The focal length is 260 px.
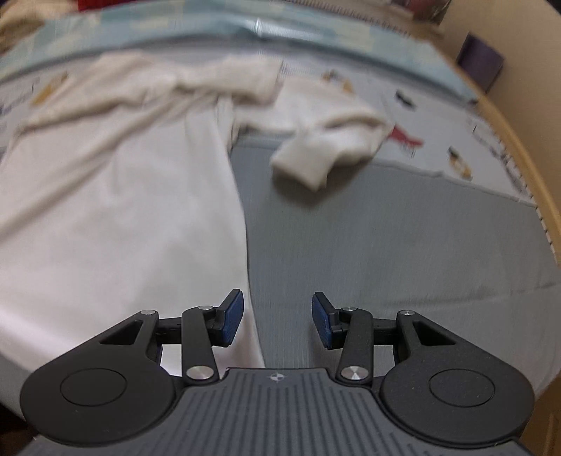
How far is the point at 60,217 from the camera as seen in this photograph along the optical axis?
214 mm

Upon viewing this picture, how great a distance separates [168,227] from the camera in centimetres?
23.4

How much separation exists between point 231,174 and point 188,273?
4.70 inches

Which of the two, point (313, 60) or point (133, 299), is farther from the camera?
point (313, 60)

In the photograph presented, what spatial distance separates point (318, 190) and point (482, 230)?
27.2 centimetres

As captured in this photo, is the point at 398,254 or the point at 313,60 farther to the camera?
the point at 313,60

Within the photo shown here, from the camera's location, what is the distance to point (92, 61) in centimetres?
41.1

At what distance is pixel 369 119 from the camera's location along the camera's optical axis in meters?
0.372

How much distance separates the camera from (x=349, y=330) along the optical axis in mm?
79

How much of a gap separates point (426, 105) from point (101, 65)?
70.6cm

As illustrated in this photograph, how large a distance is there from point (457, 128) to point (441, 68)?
378 mm

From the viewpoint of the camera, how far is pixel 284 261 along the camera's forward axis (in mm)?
240

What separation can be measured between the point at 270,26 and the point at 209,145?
48.8cm

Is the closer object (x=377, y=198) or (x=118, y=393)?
(x=118, y=393)

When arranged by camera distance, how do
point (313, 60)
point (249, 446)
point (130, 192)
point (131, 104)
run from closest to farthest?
point (249, 446), point (130, 192), point (131, 104), point (313, 60)

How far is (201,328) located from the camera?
8.0cm

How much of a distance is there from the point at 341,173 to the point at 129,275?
0.260 meters

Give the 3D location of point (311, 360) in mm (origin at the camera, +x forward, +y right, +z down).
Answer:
(196, 29, 104)

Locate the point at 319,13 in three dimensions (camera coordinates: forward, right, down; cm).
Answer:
(62.1, 13.9, -71.1)

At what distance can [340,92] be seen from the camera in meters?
0.403

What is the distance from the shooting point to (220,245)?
23.5cm

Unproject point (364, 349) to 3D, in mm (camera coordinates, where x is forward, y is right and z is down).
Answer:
(67, 25, 33)

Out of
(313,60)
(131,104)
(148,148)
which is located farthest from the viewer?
(313,60)
